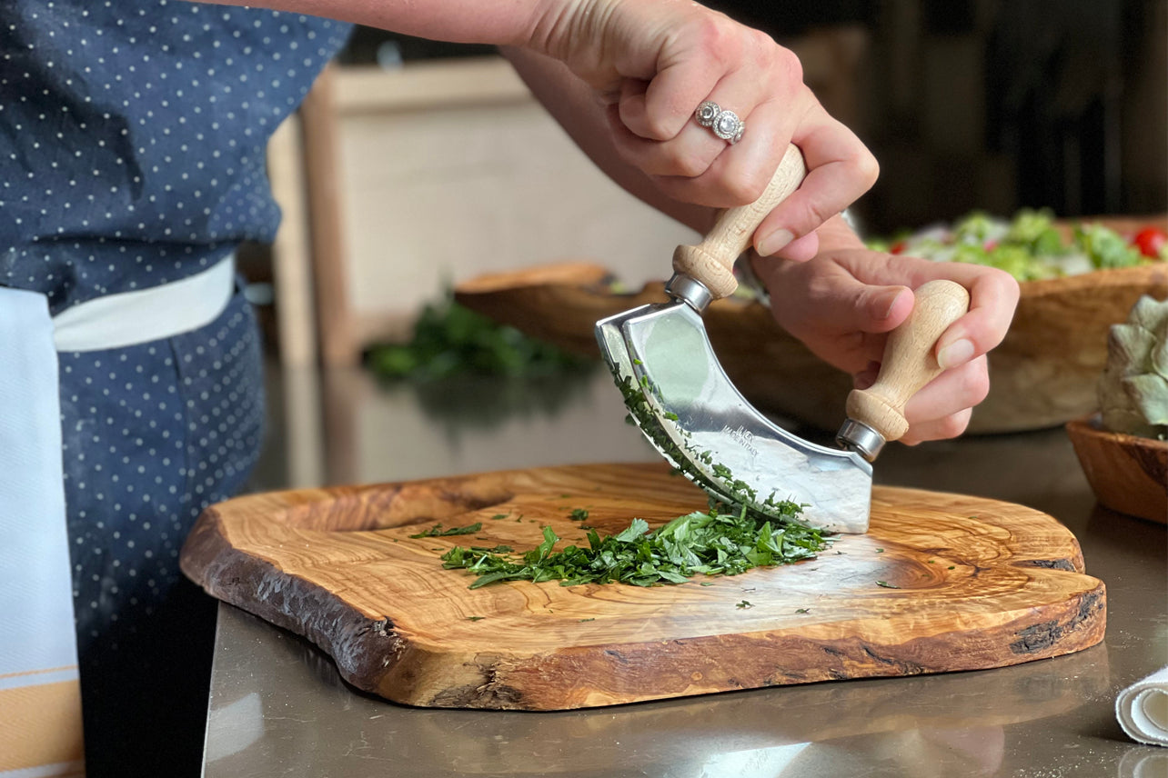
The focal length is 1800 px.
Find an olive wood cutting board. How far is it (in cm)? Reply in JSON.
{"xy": [637, 633], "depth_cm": 73.3}
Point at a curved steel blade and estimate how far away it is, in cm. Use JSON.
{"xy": [726, 423], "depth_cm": 84.4}
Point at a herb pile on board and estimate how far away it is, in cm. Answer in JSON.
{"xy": [652, 552], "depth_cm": 82.0}
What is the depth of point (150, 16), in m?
0.948
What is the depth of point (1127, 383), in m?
0.915
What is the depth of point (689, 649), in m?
0.726
